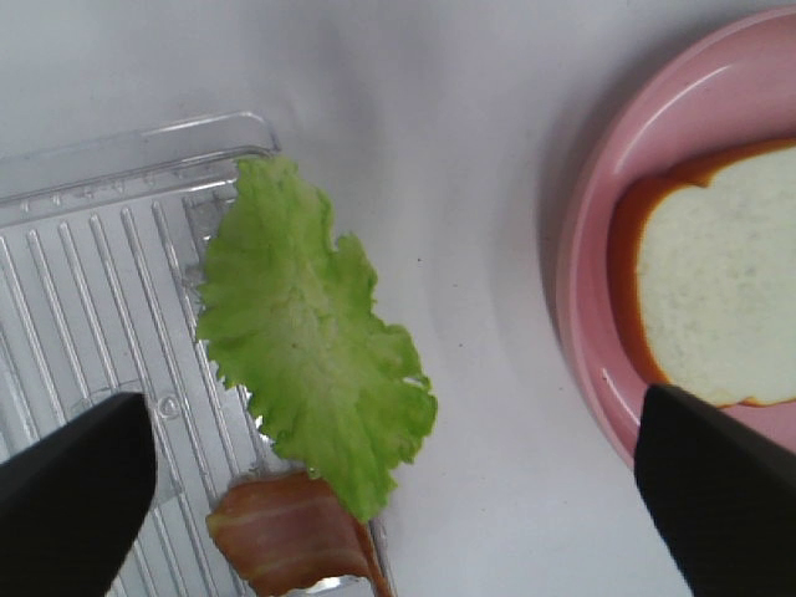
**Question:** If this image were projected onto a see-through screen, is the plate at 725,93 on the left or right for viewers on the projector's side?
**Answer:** right

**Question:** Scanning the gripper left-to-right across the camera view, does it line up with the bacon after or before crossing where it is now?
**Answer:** before

